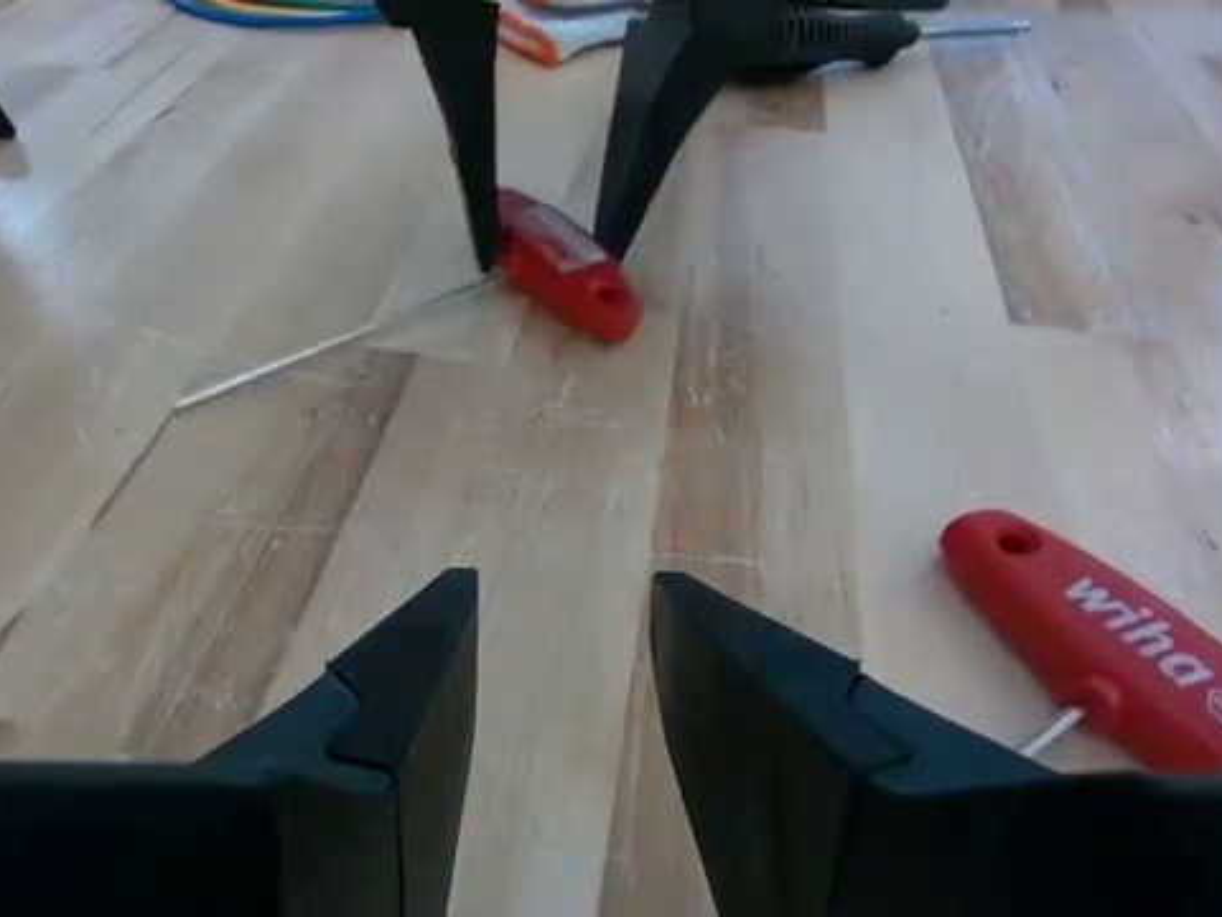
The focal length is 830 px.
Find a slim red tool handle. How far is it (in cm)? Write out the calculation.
Pixel: (1123, 658)
Edges: (1079, 706), (1158, 599)
Size in the image = √((1158 − 1079)² + (706 − 599)²) = 133 px
True size ≈ 2.5 cm
Distance = focal length × true size / size in the image = 830 × 2.5 / 133 = 15.6 cm
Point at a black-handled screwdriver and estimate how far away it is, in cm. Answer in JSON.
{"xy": [846, 42], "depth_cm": 33.5}
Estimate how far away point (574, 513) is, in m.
0.190
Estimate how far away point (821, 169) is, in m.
0.292
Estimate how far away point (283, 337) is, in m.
0.237
